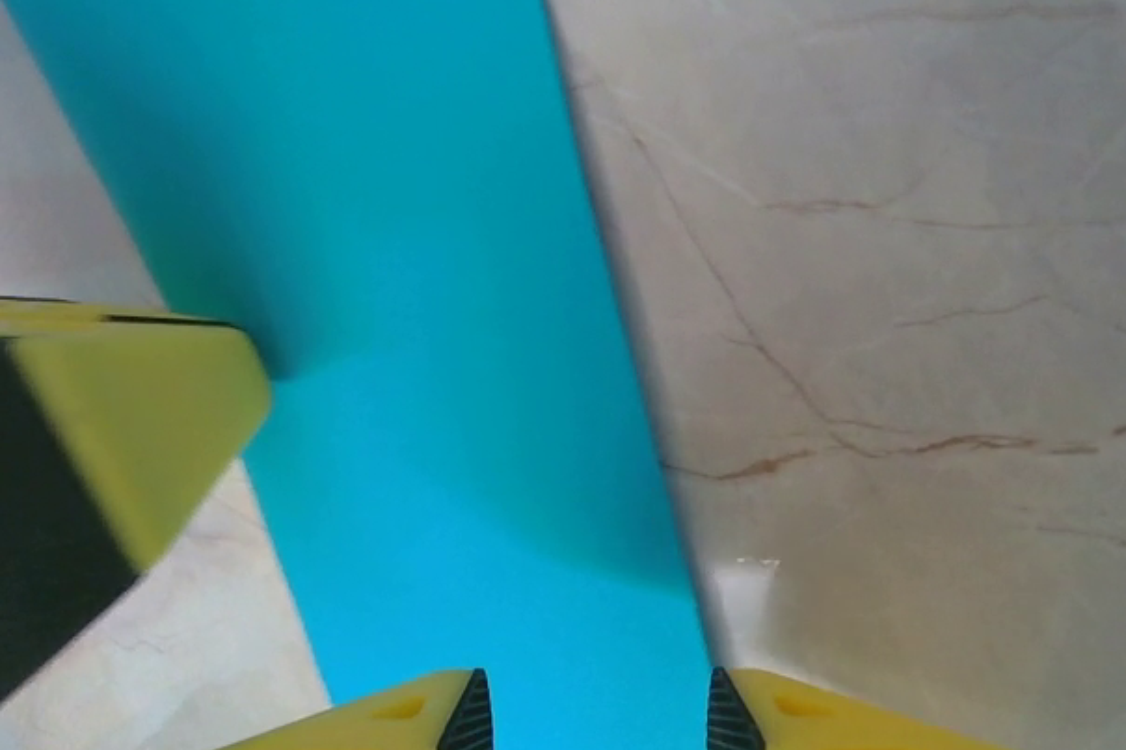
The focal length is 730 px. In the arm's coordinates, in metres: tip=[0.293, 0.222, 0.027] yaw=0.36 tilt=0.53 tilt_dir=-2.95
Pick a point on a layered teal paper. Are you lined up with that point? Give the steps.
Layered teal paper: at (337, 166)
Spot straight below the gripper: (661, 626)
Offset right in the image ~ -0.053 m
Offset up in the image ~ 0.064 m
Image right, in the arm's axes = (cos(yaw), sin(yaw)) = (cos(0.36), sin(0.36)) = (0.936, 0.352)
Image up, in the arm's axes = (-sin(yaw), cos(yaw)) = (-0.352, 0.936)
Move = offset right * image right + offset up * image up = -0.053 * (0.936, 0.352) + 0.064 * (-0.352, 0.936) = (-0.072, 0.041) m
New position = tip + move = (0.293, 0.222) + (-0.072, 0.041) = (0.221, 0.263) m
Length of the move = sqrt((-0.072)**2 + 0.041**2) = 0.083 m
Lined up (within 0.02 m)? 0.083 >= 0.02, so no
